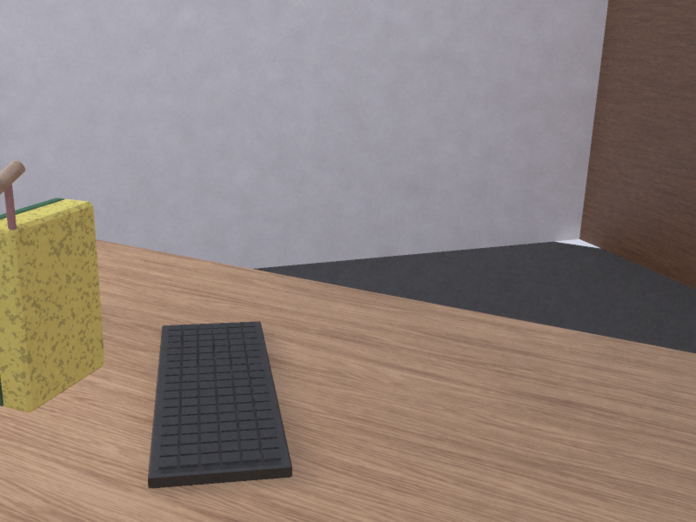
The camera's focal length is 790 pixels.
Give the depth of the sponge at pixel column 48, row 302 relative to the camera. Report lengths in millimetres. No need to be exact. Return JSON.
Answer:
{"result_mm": 399}
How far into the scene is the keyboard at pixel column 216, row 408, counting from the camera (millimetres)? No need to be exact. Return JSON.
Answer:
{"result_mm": 827}
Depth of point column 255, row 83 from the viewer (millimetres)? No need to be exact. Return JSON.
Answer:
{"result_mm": 3839}
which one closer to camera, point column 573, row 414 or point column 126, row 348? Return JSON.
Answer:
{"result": "point column 573, row 414"}
